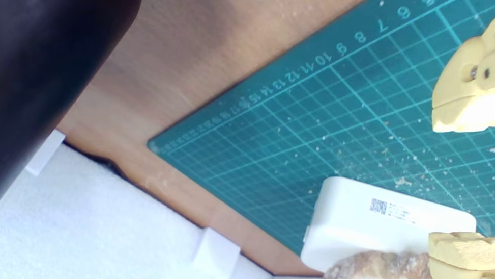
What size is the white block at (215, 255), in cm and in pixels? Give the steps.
True span ~ 7.2 cm
Endpoints: (206, 273), (225, 237)
Span in pixels = sqrt((225 - 206)**2 + (273 - 237)**2) = 41 px
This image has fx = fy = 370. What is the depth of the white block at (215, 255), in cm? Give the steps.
Depth = focal length * true span / span in pixels = 370 * 7.2 / 41 = 65.0 cm
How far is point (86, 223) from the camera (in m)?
0.566
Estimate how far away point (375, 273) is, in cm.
33.8
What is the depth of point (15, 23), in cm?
16.7
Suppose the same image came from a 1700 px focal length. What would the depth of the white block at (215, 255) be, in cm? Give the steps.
Depth = focal length * true span / span in pixels = 1700 * 7.2 / 41 = 298.5 cm
